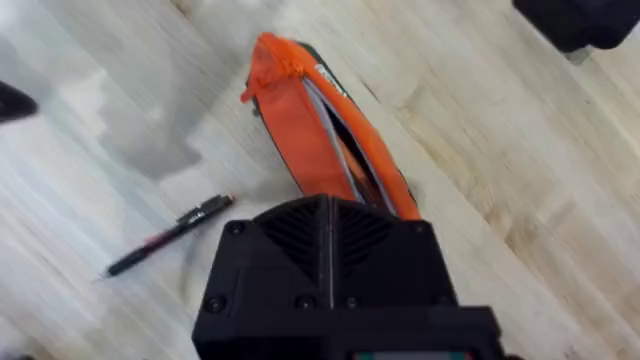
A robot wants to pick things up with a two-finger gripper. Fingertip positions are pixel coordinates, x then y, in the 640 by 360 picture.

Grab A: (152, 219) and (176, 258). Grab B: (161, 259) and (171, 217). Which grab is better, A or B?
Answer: A

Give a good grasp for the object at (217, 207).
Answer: [[160, 220], [177, 251]]

